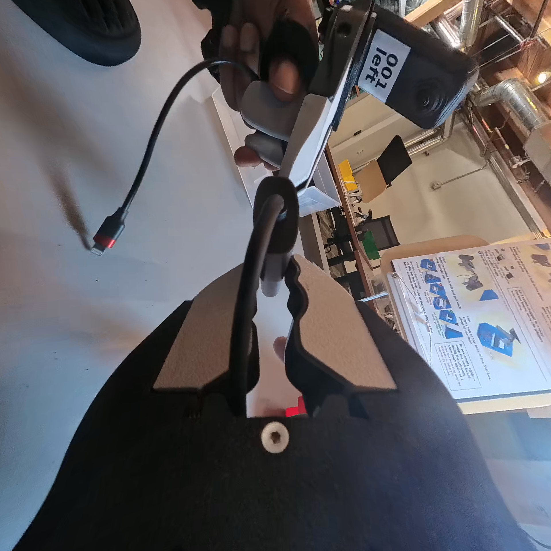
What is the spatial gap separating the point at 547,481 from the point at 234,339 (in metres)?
5.029

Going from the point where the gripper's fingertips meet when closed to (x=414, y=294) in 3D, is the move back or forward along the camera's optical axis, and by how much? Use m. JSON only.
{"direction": "forward", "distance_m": 0.343}

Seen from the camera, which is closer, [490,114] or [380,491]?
[380,491]

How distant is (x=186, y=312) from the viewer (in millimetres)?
88

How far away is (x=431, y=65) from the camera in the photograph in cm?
16.2

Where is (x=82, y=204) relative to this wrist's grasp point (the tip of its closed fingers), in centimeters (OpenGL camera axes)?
(-12.4, 3.8, -0.5)

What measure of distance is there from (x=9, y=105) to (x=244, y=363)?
0.648 ft

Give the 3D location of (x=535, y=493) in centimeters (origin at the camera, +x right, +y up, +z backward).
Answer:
(322.7, -271.3, -287.4)

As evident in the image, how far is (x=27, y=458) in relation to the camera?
100mm

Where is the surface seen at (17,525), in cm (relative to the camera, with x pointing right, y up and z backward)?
(-10.3, -10.0, -9.3)

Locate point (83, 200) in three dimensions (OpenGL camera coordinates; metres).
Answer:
(-0.125, 0.049, -0.151)

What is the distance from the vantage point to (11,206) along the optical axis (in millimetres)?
119

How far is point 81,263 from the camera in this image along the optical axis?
0.456 ft

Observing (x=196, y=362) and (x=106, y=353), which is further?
(x=106, y=353)

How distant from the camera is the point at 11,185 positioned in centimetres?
12.2

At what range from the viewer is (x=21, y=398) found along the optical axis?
104 mm

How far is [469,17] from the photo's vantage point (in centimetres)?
297.6

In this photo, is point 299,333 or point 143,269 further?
point 143,269

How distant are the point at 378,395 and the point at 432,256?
1.823 ft

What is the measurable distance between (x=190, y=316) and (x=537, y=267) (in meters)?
0.697

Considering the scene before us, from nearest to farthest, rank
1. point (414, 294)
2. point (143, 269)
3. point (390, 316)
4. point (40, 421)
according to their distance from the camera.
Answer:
1. point (40, 421)
2. point (143, 269)
3. point (414, 294)
4. point (390, 316)

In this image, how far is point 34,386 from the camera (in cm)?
10.8

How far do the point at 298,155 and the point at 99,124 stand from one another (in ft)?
0.532

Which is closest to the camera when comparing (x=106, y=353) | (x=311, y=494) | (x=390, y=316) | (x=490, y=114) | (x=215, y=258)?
(x=311, y=494)

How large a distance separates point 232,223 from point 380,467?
285 mm

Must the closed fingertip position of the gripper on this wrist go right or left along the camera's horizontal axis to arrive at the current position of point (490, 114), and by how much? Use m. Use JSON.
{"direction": "right", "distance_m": 3.292}

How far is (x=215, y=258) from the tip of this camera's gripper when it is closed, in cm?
12.5
